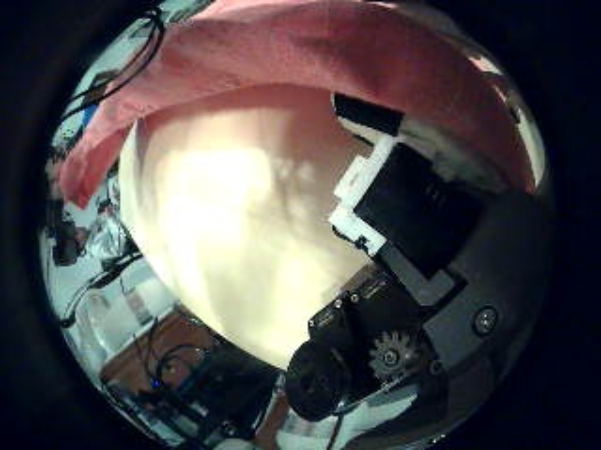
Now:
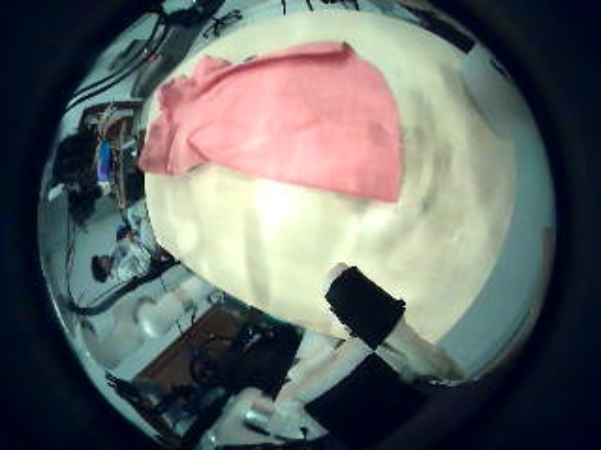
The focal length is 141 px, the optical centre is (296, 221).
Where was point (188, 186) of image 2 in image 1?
[149, 139]
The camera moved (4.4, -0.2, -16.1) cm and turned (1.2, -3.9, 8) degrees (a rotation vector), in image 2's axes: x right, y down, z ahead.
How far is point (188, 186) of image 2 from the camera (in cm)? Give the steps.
Same point in image 1: (149, 139)
Lens distortion: too large to triangulate
Estimated depth ≈ 31.2 cm
